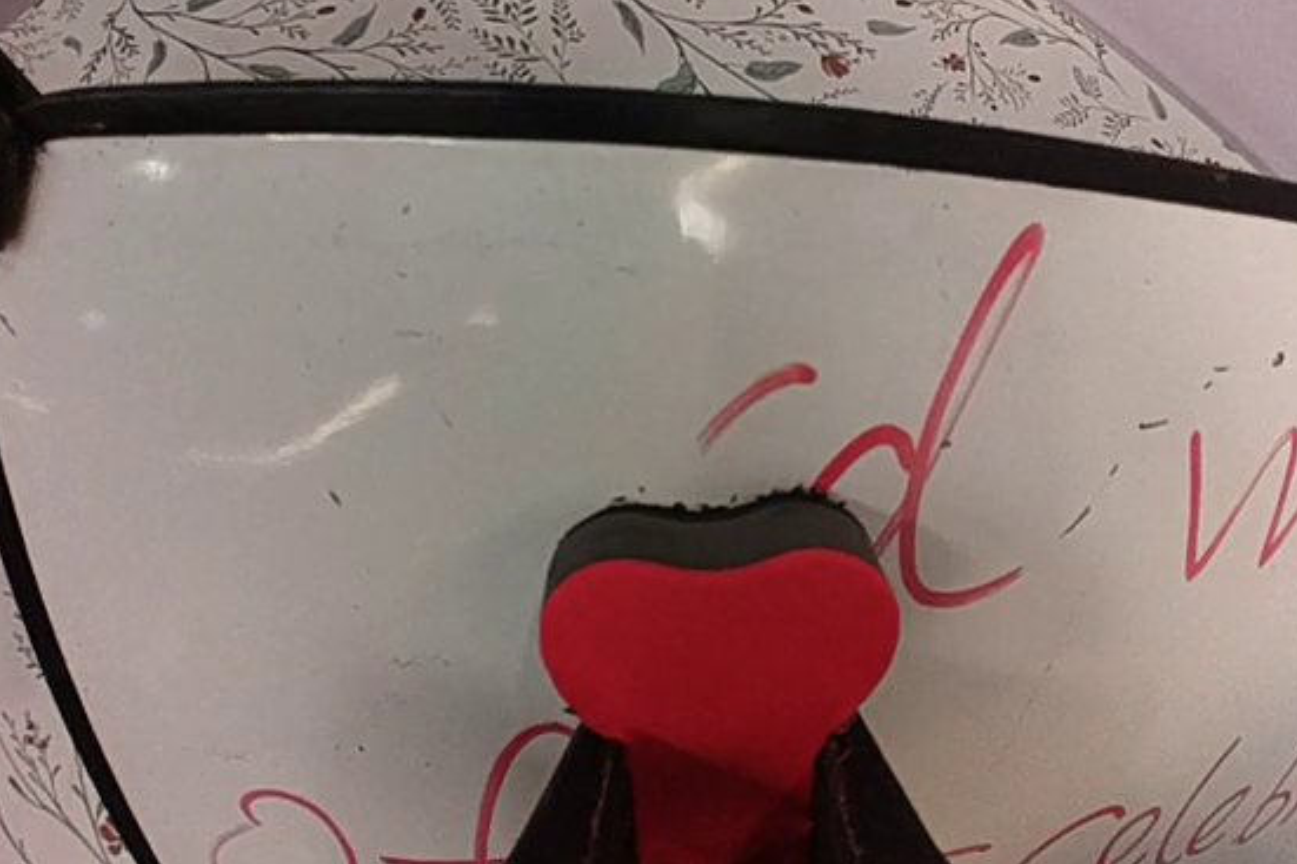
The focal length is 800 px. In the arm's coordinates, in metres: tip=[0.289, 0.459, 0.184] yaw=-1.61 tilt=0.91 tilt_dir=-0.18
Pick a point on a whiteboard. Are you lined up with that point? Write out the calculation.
Whiteboard: pixel (318, 380)
Where the gripper would land if lowered vertically: (723, 726)
Offset right in the picture ~ -0.049 m
Offset up in the picture ~ 0.036 m
Picture right, in the arm's axes = (cos(yaw), sin(yaw)) = (cos(-1.61), sin(-1.61)) = (-0.039, -0.999)
Picture up, in the arm's axes = (-sin(yaw), cos(yaw)) = (0.999, -0.039)
Move = offset right * picture right + offset up * picture up = -0.049 * (-0.039, -0.999) + 0.036 * (0.999, -0.039) = (0.038, 0.048) m
Goal = tip + move = (0.289, 0.459) + (0.038, 0.048) = (0.327, 0.507) m
Distance to move = sqrt(0.038**2 + 0.048**2) = 0.061 m
Lined up (within 0.02 m)? 0.061 >= 0.02, so no
